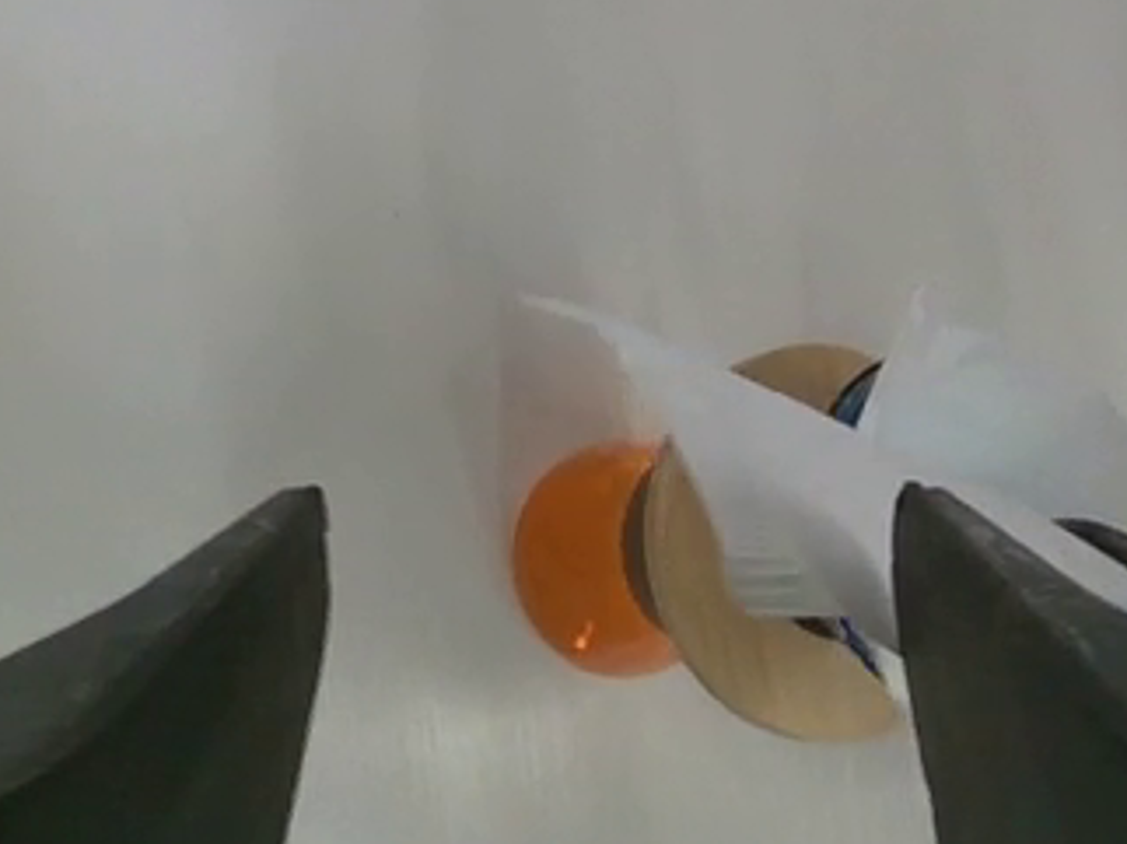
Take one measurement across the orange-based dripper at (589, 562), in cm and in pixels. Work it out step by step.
Actual size: about 8.2 cm
Endpoints: (578, 451), (601, 674)
Size in pixels = sqrt((601 - 578)^2 + (674 - 451)^2) = 224 px
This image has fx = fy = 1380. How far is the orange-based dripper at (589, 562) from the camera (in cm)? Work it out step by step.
Distance from the camera = focal length * actual size / size in pixels = 1380 * 8.2 / 224 = 50.5 cm
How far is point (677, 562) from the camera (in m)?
0.39
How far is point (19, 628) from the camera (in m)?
0.43
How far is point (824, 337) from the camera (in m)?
0.60
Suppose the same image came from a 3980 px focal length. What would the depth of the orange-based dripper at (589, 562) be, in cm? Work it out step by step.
Distance from the camera = focal length * actual size / size in pixels = 3980 * 8.2 / 224 = 145.7 cm
